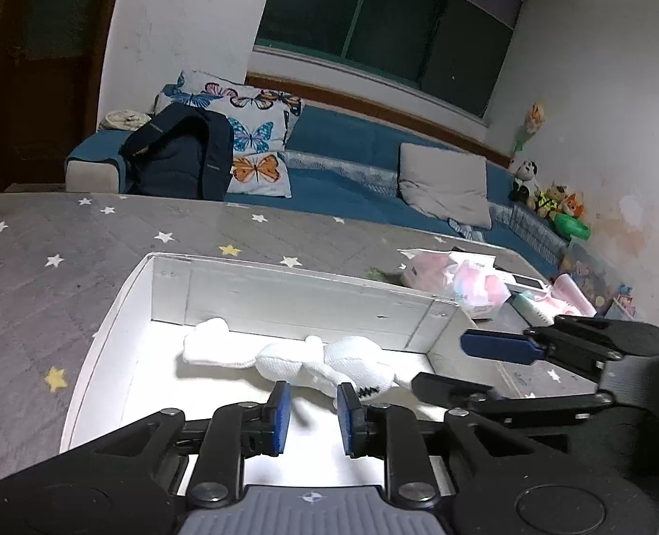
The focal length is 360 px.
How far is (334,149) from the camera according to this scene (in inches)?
71.98

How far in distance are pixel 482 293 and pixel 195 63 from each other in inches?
70.38

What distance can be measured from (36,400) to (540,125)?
115.26 inches

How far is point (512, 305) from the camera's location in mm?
517

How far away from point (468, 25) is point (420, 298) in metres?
3.072

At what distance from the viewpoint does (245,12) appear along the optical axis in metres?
1.444

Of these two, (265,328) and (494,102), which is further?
(494,102)

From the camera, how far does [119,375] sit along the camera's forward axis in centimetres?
19.1

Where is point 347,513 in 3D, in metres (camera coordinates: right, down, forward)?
(0.004, 0.043, 0.051)

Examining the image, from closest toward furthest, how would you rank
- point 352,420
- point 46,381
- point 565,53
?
point 352,420
point 46,381
point 565,53

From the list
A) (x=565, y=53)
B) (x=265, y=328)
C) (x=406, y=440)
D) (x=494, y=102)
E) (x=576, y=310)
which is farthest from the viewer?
(x=494, y=102)

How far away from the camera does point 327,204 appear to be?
1.537 metres

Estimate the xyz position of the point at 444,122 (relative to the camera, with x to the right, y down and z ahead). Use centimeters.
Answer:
(90.9, -116.4, 254.3)

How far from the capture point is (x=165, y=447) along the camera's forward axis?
0.071 metres

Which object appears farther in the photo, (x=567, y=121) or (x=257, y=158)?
(x=567, y=121)

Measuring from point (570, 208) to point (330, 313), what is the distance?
232.2cm

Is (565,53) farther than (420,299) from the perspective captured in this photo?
Yes

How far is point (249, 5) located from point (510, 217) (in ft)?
6.752

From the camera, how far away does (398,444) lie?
0.269 feet

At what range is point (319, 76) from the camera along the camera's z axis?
213.3cm

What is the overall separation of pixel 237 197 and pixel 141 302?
1.172 meters

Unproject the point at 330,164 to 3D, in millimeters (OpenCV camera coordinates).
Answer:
(8, -546, 1827)

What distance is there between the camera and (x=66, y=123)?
157.5 cm
